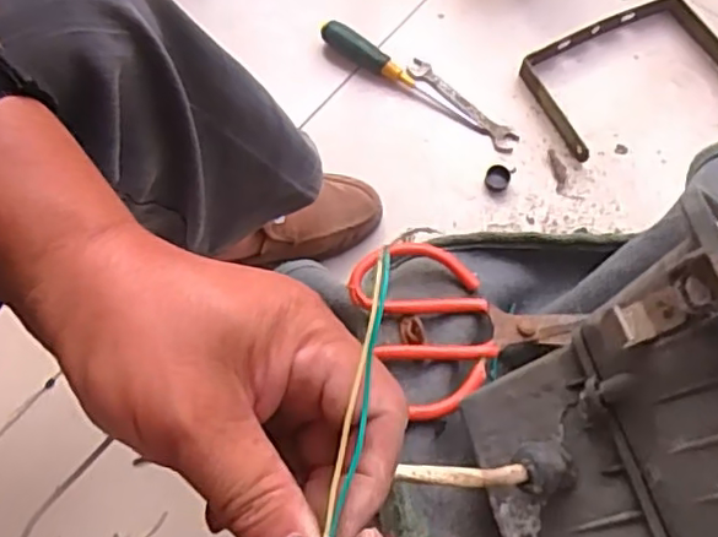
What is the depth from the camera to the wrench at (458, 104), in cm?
86.8
